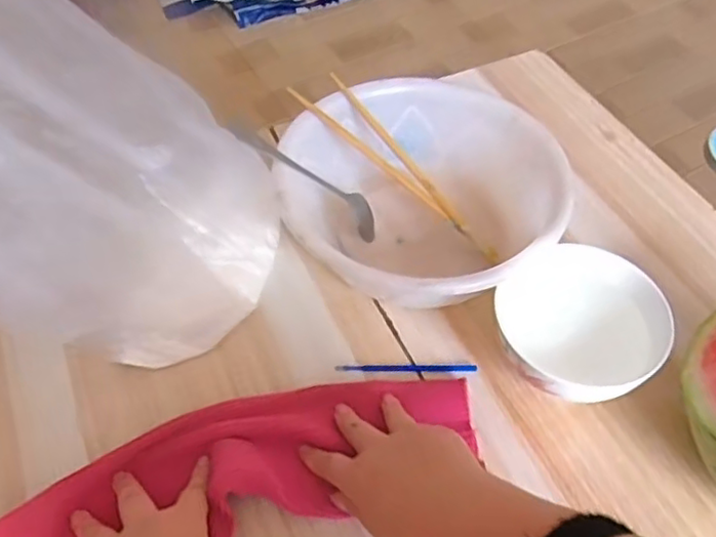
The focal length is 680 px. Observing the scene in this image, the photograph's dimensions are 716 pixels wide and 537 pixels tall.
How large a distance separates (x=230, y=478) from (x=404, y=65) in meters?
1.451

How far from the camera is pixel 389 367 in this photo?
1.752ft

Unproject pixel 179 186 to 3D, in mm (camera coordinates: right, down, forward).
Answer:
(-140, -65, 537)

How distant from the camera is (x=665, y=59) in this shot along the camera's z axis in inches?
65.84

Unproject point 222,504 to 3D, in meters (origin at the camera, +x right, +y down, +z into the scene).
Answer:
(-0.085, 0.148, 0.423)

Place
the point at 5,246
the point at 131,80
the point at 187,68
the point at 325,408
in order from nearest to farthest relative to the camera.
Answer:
the point at 5,246 < the point at 131,80 < the point at 325,408 < the point at 187,68

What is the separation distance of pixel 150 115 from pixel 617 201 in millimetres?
442

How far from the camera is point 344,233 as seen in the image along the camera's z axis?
0.615 metres

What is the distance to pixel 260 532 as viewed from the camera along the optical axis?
17.85 inches

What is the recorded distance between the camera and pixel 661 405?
51.2 cm

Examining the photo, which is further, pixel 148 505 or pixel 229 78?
pixel 229 78

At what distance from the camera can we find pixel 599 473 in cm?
47.9

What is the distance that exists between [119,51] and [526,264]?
0.314 m

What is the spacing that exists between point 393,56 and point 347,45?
12.2 cm

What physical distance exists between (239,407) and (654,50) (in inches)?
62.71

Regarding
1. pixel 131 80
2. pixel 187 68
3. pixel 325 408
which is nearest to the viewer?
pixel 131 80

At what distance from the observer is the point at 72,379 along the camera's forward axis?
525mm

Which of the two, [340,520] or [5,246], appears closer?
[5,246]

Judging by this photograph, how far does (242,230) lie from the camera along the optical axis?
1.884 feet

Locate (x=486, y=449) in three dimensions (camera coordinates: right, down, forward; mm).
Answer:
(94, 133, 489)

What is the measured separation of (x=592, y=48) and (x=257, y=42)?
0.842 meters

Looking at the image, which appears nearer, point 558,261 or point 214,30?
point 558,261

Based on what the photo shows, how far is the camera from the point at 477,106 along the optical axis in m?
0.629
